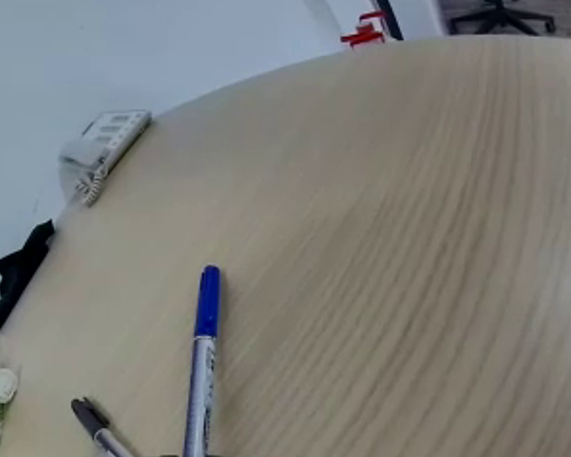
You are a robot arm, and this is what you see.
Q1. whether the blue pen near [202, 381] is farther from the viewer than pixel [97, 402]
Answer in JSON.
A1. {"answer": false}

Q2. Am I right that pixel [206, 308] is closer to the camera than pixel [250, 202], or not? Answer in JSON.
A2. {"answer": true}

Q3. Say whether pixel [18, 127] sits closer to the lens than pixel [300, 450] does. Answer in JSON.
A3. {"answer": false}

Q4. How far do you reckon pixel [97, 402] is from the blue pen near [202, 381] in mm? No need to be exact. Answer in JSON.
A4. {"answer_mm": 111}

